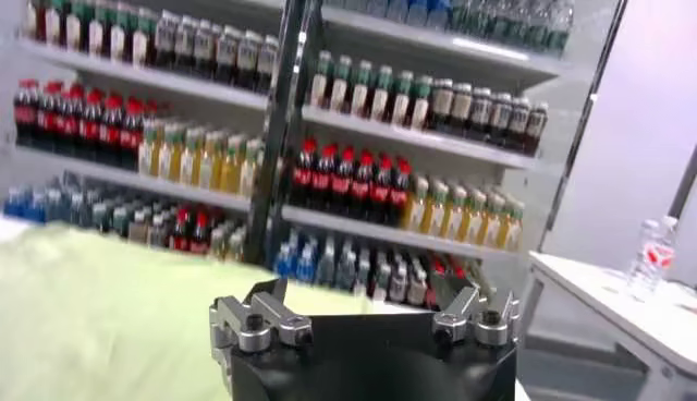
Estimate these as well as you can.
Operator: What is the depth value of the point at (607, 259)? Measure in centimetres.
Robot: 206.3 centimetres
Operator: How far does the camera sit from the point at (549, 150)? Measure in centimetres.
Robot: 131.6 centimetres
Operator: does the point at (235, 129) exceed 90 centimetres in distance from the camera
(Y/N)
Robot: Y
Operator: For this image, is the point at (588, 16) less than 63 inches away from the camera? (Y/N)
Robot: Y
